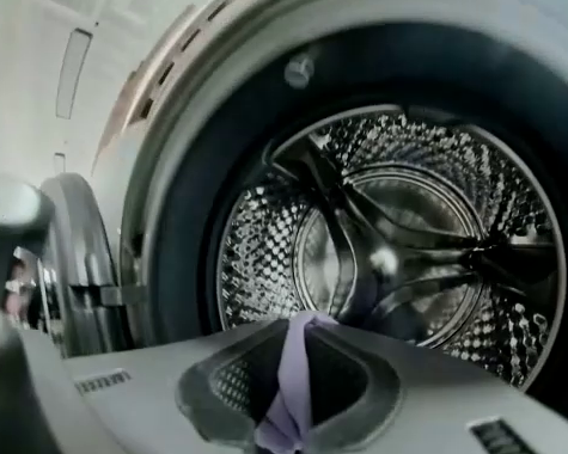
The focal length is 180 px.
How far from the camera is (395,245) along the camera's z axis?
0.433 meters

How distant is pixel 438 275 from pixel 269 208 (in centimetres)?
46.7

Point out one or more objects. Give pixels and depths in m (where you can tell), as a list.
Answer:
- steel drum [410, 221]: 0.404 m
- lilac cloth [286, 394]

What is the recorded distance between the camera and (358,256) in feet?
1.590

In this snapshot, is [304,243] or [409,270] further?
[304,243]

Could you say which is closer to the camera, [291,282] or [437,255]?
[437,255]

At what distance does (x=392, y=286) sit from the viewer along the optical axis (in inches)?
16.72

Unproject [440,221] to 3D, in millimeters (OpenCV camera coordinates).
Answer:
(396, -17, 367)

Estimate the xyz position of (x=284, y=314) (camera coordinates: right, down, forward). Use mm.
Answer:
(-2, 243, 468)

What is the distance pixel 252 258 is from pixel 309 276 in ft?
0.704

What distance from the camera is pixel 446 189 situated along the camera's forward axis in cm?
35.8

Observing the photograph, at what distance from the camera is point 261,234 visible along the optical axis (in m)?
0.448

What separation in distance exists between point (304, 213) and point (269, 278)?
23.0 centimetres

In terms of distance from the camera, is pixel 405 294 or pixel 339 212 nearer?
pixel 405 294

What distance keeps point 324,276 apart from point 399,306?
242mm

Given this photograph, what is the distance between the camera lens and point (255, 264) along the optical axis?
435mm

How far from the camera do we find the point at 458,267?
33.3cm

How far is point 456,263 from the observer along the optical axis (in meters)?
0.337
